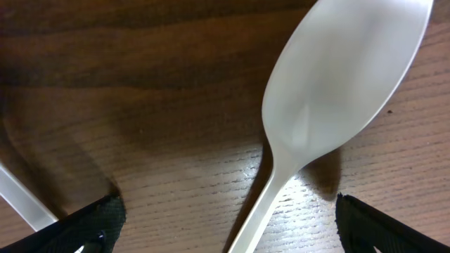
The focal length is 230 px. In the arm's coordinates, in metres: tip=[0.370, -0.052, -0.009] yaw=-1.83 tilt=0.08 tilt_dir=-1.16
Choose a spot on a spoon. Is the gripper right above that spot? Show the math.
Spoon: at (344, 62)
Where the gripper would land: (224, 203)
Offset right in the picture ≈ 0.037 m
Offset up in the picture ≈ 0.059 m
Picture right, in the arm's axes = (cos(yaw), sin(yaw)) = (cos(-1.83), sin(-1.83)) = (-0.256, -0.967)
Picture up, in the arm's axes = (-sin(yaw), cos(yaw)) = (0.967, -0.256)
Move = offset right · picture right + offset up · picture up = 0.037 · (-0.256, -0.967) + 0.059 · (0.967, -0.256) = (0.048, -0.051) m
New position = tip + move = (0.370, -0.052) + (0.048, -0.051) = (0.418, -0.103) m
Length of the move = √(0.048² + (-0.051)²) = 0.070 m
Lined up (within 0.02 m)? 0.070 ≥ 0.02, so no
